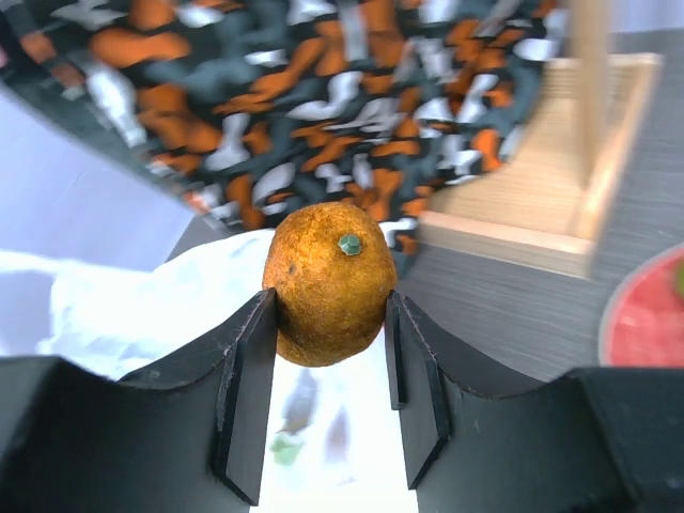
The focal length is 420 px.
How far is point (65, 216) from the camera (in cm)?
66.2
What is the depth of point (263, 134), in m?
0.371
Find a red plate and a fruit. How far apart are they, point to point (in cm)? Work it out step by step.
Red plate: at (642, 328), depth ≈ 33.7 cm
Fruit: at (331, 273), depth ≈ 13.0 cm
Gap in the image plane ≈ 25.3 cm
Depth gap = 33.7 - 13.0 = 20.7 cm
Distance = sqrt(gap in the image plane^2 + depth gap^2) = sqrt(25.3^2 + 20.7^2) = 32.7 cm
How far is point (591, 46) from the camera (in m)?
0.284
